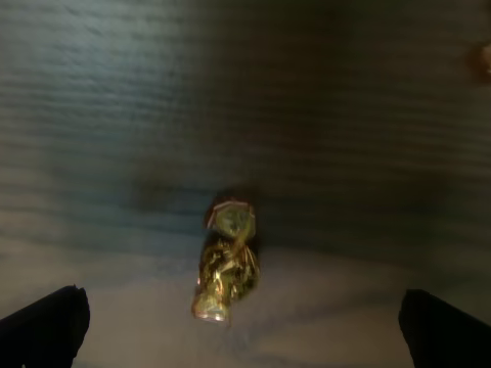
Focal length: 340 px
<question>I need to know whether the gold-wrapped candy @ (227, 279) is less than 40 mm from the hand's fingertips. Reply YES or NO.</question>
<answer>YES</answer>
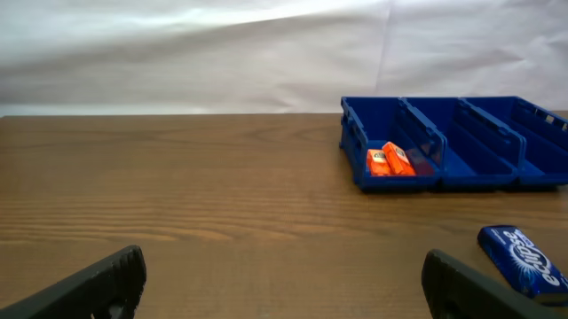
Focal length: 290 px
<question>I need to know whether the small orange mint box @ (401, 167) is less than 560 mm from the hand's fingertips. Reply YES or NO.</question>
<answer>YES</answer>
